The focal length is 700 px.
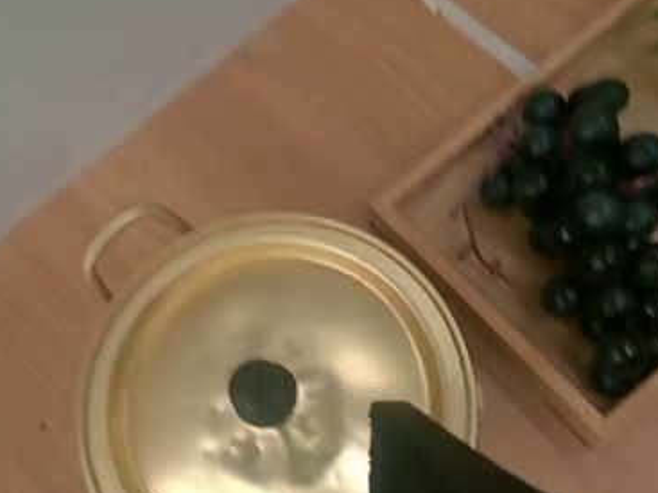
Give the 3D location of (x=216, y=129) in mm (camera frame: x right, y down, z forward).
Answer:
(-71, -72, 433)

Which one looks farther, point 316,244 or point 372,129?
point 372,129

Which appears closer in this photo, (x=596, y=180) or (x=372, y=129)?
(x=596, y=180)

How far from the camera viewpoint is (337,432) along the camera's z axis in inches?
11.38

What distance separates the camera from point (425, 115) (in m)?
0.42

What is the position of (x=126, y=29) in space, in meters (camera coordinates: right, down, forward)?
(-0.110, -0.118, 0.374)

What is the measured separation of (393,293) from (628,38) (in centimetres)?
22.4

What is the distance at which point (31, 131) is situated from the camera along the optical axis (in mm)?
376

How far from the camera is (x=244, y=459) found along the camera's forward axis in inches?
11.27

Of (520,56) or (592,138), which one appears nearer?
(592,138)

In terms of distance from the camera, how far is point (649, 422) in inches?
13.90

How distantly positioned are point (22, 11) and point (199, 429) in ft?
0.69

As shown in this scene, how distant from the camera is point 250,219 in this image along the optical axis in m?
0.32

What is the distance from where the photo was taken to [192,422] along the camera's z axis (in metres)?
0.29

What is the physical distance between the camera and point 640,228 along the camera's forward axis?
0.33 metres

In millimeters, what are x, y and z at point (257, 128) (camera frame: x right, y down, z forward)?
(-45, -73, 431)

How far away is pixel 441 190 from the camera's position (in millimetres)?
395

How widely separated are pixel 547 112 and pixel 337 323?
0.505ft

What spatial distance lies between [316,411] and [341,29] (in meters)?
0.26

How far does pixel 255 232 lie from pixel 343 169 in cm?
11.0

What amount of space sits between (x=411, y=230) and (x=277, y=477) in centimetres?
15.1
